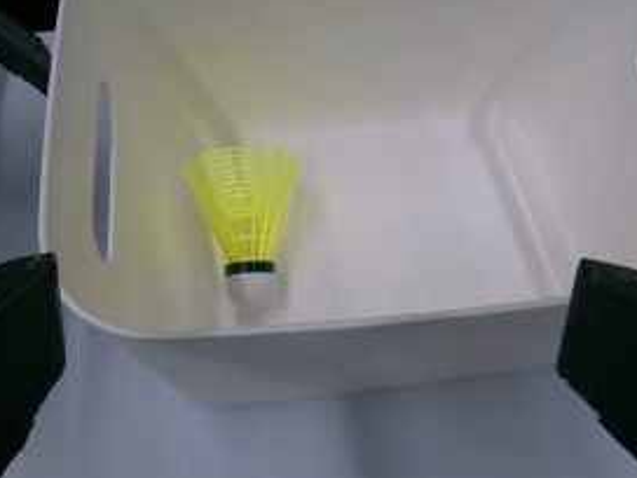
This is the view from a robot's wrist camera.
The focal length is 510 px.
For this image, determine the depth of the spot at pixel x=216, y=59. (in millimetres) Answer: 276 millimetres.
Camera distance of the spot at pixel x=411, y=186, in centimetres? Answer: 32.4 centimetres.
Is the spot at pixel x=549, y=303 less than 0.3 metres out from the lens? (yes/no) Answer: Yes.
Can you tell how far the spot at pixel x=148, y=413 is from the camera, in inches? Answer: 10.0 inches.
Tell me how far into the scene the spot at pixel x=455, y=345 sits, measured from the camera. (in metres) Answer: 0.174 metres.
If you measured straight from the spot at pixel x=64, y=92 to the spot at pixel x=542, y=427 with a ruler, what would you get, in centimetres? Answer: 26.7 centimetres.
